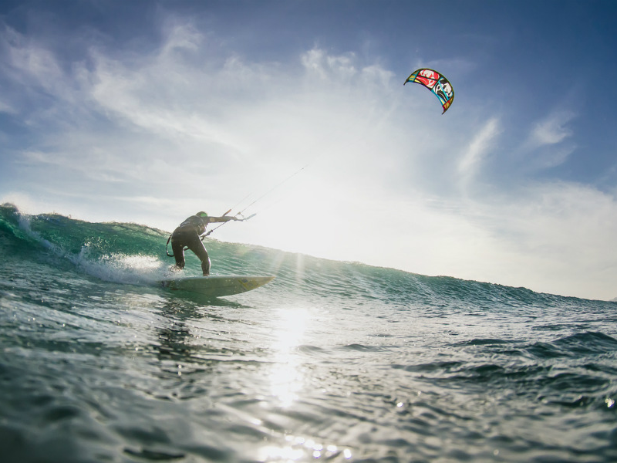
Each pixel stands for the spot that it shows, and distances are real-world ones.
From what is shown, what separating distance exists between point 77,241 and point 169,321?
12774 millimetres

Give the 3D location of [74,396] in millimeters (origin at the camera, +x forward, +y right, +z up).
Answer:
(2081, -1439, -1014)

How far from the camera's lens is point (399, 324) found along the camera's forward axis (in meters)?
8.51

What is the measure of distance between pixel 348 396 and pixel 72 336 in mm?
2760

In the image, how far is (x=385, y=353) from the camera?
190 inches

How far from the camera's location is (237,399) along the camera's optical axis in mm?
2502

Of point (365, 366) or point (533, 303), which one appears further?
point (533, 303)

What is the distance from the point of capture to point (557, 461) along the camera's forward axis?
2025 mm

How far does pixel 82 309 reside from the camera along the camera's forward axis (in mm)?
4958

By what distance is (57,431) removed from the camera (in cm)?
167

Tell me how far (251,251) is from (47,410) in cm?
2285

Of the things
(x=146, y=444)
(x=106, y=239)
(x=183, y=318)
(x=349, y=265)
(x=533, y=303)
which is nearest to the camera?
(x=146, y=444)

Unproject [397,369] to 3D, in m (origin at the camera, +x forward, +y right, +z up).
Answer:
(3.90, 0.98, -1.53)

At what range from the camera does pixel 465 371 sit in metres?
3.88

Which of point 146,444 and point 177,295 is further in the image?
point 177,295

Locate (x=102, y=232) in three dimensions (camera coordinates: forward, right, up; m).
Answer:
(18.61, -11.30, -0.09)

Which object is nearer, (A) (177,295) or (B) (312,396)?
(B) (312,396)

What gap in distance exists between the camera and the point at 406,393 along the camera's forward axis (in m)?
3.05

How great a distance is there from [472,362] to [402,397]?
181 cm

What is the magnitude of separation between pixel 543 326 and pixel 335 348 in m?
6.37

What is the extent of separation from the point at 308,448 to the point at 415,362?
2703 mm

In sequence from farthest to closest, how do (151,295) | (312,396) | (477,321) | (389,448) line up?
(477,321), (151,295), (312,396), (389,448)

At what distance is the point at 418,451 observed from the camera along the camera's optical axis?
2.05 metres
